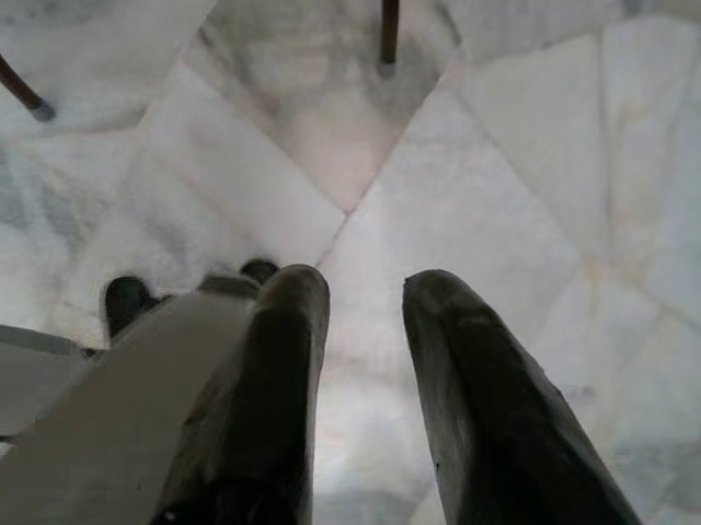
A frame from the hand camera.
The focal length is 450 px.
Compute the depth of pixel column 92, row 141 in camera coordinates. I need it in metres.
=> 0.609
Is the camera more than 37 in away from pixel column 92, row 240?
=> no
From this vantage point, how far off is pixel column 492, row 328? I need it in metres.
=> 0.069
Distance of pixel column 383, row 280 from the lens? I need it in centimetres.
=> 64.5
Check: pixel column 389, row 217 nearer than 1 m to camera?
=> yes
